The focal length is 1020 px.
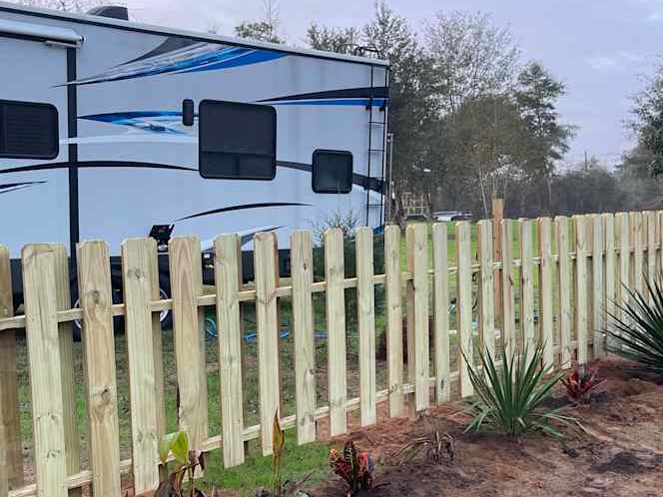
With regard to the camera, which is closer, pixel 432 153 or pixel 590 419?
pixel 590 419

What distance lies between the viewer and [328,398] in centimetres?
675

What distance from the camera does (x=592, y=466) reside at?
5750 mm

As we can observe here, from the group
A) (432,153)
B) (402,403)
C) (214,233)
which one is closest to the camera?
(402,403)

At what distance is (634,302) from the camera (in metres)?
8.55

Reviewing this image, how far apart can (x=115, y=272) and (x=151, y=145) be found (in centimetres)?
133

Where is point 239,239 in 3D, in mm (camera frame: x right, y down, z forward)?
(-473, -47, 5193)

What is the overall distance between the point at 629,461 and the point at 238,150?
6.38m

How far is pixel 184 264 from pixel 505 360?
2.20m

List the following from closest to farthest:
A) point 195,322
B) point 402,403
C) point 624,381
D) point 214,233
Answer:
point 195,322 → point 402,403 → point 624,381 → point 214,233

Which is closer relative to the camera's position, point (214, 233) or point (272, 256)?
point (272, 256)

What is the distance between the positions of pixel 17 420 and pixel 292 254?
5.97 feet

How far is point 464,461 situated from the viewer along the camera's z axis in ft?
18.4

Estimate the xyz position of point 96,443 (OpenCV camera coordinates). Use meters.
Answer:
(-1.06, 0.88, 4.52)

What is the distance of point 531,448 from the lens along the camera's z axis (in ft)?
19.5

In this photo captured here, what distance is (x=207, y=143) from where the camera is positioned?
1083 cm

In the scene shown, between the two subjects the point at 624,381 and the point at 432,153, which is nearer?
the point at 624,381

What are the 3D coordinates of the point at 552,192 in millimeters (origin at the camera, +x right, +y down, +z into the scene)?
(9669, -2440, 45077)

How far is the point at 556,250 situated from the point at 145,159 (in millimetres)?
4394

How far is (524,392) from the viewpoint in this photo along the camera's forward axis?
6.11 m

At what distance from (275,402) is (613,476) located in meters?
1.91

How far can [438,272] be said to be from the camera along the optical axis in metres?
6.64

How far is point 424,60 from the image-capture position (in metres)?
35.1
